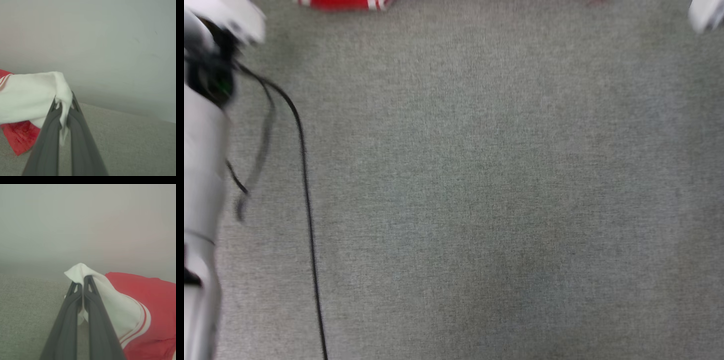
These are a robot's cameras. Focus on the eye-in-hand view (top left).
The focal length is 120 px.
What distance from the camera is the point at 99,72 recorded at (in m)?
0.36

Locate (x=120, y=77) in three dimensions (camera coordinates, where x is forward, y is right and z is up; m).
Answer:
(0.371, 0.091, 0.030)

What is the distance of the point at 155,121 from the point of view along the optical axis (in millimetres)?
291

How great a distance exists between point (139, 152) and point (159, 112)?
0.32 m

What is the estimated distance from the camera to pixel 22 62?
0.33 meters

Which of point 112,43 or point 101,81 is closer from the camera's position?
point 112,43

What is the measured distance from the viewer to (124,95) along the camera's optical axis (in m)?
0.43

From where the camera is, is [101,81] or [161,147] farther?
[101,81]

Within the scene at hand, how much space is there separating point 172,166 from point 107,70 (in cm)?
23.9

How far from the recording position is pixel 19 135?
6.81 inches

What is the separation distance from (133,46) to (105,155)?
0.791 ft

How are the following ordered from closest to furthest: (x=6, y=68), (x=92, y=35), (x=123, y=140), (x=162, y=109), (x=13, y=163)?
(x=13, y=163) → (x=123, y=140) → (x=92, y=35) → (x=6, y=68) → (x=162, y=109)

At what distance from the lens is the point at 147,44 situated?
11.75 inches

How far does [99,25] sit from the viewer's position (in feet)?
0.87

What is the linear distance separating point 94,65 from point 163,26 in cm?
16.5

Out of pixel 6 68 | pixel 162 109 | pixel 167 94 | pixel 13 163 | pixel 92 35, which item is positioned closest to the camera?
pixel 13 163

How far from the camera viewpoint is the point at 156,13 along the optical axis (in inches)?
9.91

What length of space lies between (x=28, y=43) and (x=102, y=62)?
20.5 cm

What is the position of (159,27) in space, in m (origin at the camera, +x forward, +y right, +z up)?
(0.271, 0.145, 0.124)

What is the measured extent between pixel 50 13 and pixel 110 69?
0.21 metres

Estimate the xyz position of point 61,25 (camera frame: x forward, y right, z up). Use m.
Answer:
(0.260, -0.059, 0.141)

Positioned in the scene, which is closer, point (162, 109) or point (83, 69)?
point (83, 69)

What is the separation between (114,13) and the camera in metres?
0.25
